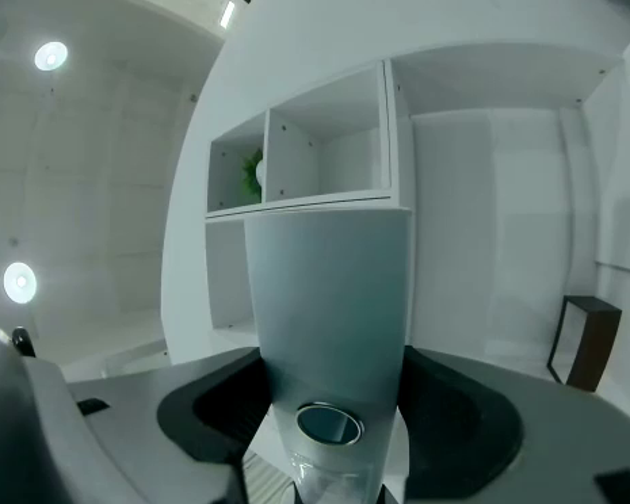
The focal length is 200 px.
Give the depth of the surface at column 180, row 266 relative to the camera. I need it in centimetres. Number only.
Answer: 144.5
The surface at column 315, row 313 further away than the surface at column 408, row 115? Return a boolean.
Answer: False
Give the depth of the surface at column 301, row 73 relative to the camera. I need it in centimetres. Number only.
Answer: 69.4
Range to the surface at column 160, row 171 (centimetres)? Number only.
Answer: 371.1
